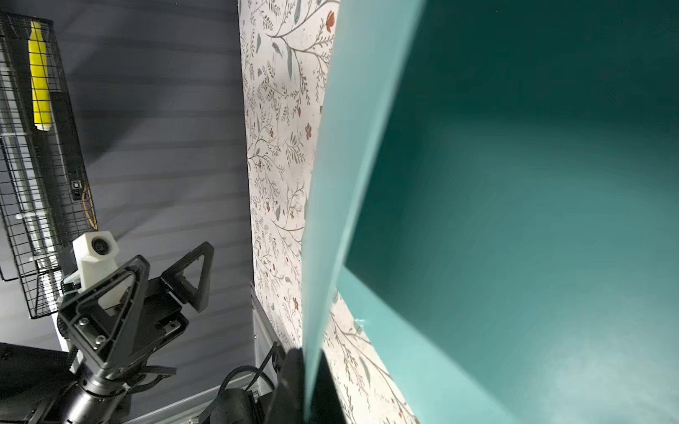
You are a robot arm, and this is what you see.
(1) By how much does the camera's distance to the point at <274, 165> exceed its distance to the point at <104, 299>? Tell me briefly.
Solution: Around 8.3 inches deeper.
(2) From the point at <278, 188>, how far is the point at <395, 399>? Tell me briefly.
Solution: 11.7 inches or so.
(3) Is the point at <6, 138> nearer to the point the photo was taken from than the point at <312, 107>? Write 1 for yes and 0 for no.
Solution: 0
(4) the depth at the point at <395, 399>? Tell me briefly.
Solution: Maybe 9.9 inches.
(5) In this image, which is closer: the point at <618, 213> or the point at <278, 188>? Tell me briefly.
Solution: Should be the point at <618, 213>.
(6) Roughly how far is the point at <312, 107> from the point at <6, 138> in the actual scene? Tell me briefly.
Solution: About 19.4 inches apart.
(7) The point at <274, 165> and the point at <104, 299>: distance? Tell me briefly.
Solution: 10.7 inches
